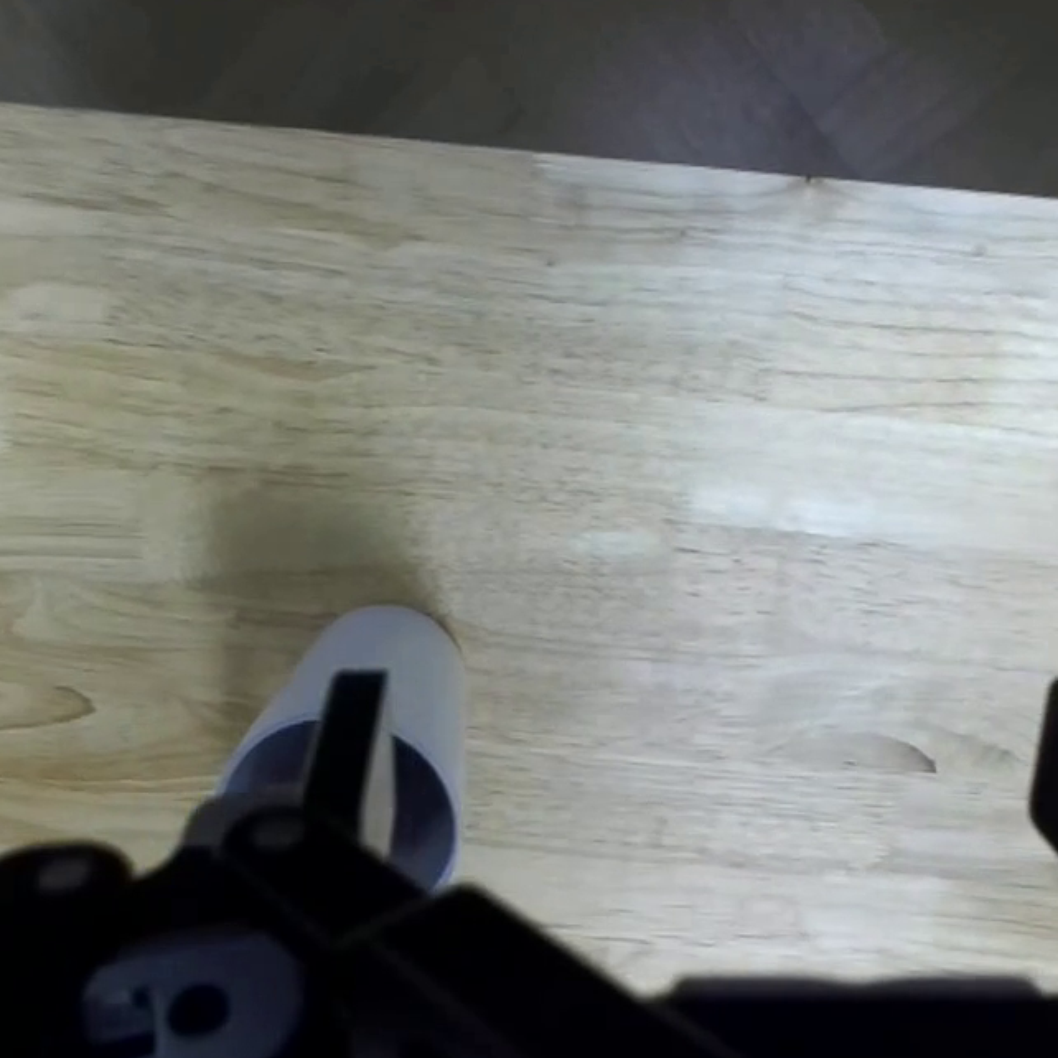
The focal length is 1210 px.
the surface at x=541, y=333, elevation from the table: 0 millimeters.
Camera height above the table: 485 millimeters.
